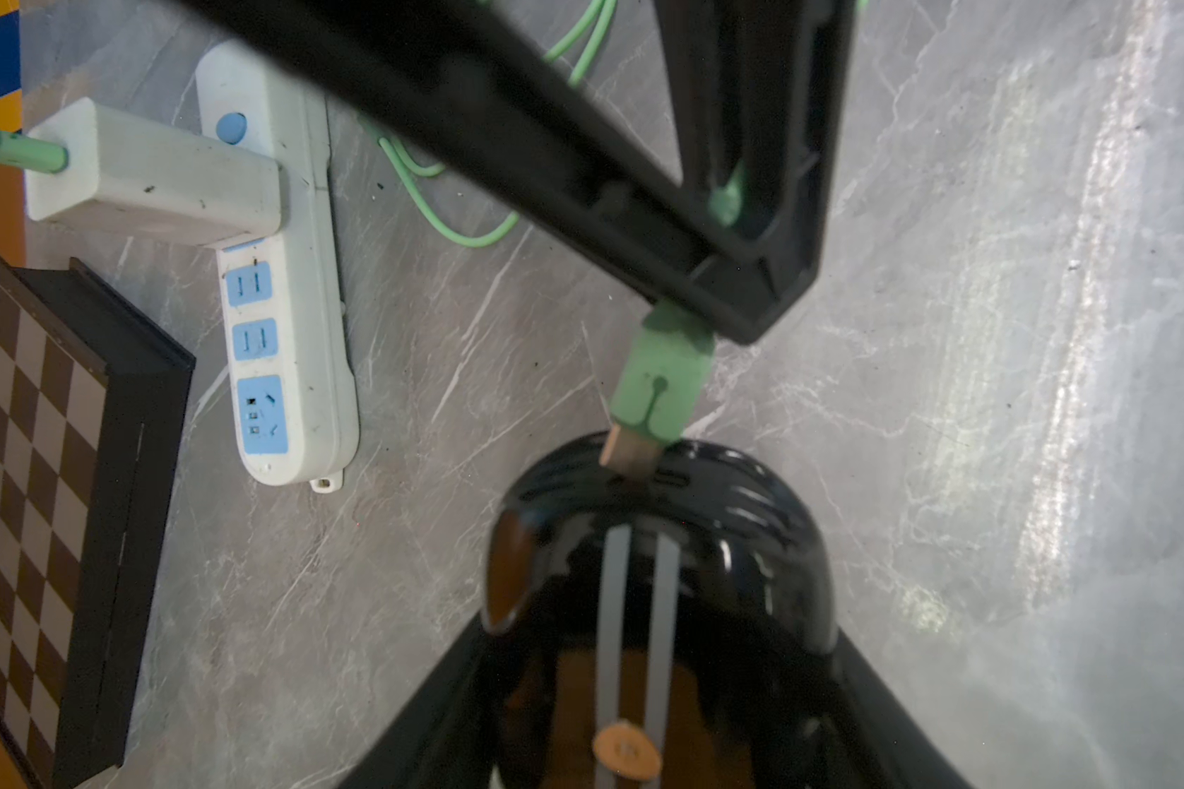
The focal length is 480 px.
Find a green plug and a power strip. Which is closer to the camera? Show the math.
Green plug: pixel (662, 384), depth ~ 6.3 cm
Power strip: pixel (289, 354), depth ~ 21.1 cm
Comparison: 6.3 < 21.1
Closer to the camera: green plug
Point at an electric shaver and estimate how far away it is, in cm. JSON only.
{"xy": [648, 567], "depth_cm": 6.1}
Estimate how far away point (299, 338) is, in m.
0.21
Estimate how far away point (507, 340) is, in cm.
20.1
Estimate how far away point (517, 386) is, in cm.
20.0
